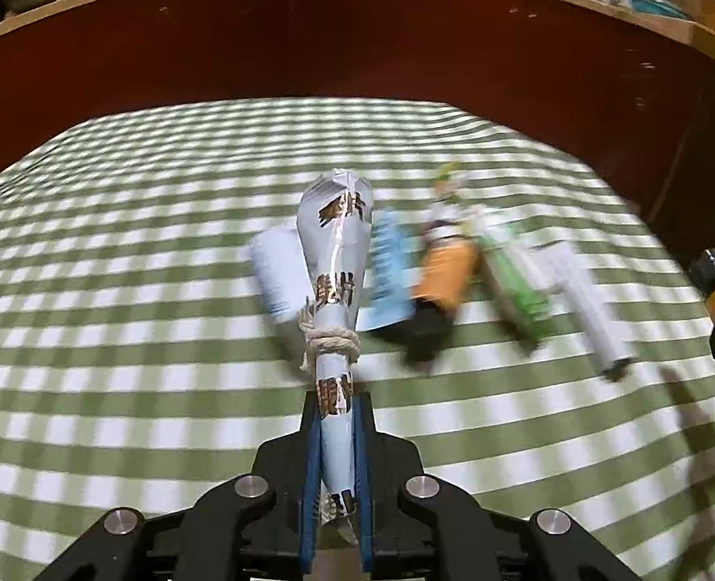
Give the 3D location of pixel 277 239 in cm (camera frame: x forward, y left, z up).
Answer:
(22.0, 4.2, 2.7)

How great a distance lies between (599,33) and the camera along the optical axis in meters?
1.170

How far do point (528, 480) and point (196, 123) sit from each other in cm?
46.5

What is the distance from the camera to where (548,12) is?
3.975 feet

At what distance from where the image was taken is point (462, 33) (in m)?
1.429

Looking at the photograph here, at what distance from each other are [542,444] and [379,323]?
94 millimetres

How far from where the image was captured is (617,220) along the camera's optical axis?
288mm

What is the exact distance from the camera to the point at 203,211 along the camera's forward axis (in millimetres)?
275

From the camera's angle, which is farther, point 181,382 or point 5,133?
point 5,133

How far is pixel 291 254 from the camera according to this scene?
0.682ft

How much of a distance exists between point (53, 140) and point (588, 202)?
625mm

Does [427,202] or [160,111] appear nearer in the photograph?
[427,202]

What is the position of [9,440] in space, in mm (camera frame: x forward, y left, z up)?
(142, 168, -72)

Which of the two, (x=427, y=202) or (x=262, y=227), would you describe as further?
(x=427, y=202)

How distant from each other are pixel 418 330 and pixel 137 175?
0.280 m

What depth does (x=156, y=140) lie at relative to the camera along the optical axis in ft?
1.310

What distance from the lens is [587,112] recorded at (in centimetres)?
140.5

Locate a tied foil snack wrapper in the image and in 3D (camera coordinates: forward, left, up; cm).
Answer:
(335, 264), at (12.1, 0.6, 0.7)
